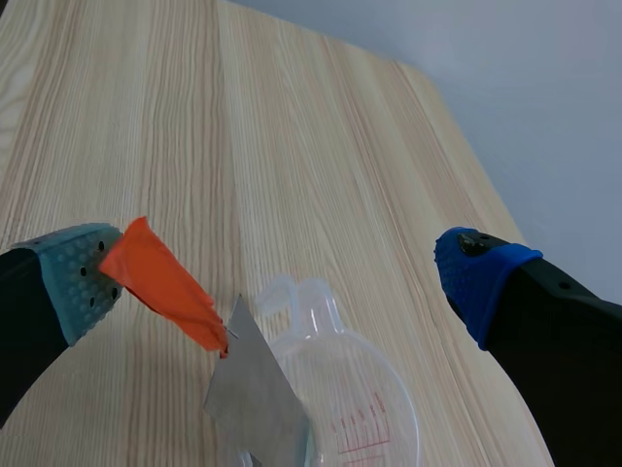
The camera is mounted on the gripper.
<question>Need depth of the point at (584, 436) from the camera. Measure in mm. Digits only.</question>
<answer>67</answer>
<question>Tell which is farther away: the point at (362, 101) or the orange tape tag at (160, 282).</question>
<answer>point at (362, 101)</answer>
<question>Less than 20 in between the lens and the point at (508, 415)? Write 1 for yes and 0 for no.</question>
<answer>1</answer>
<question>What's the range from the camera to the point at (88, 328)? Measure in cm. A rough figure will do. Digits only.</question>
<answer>10</answer>
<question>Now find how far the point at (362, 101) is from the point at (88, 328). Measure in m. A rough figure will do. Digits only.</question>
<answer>0.50</answer>
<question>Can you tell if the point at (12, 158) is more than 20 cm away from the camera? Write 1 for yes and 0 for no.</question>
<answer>1</answer>
